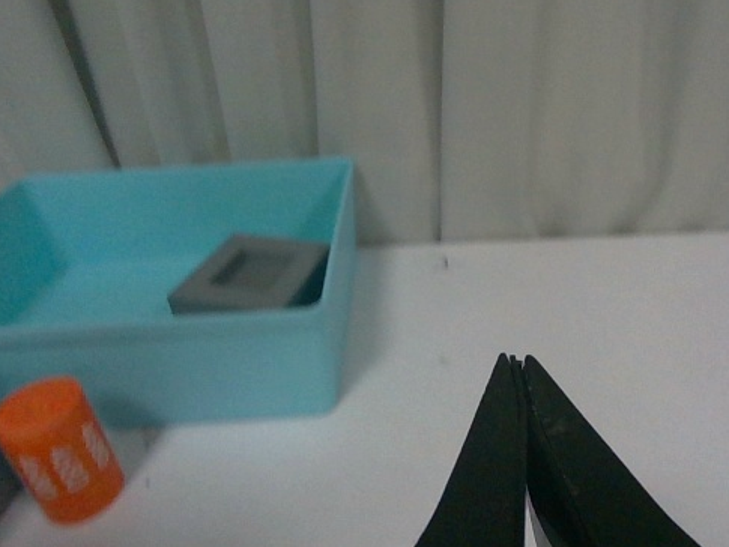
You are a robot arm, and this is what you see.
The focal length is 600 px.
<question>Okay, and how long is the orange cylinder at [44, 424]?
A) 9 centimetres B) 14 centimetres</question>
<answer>A</answer>
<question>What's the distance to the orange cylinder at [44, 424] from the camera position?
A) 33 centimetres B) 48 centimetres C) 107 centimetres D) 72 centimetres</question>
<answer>A</answer>
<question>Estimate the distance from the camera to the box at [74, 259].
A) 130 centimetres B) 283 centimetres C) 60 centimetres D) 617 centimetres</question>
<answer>C</answer>
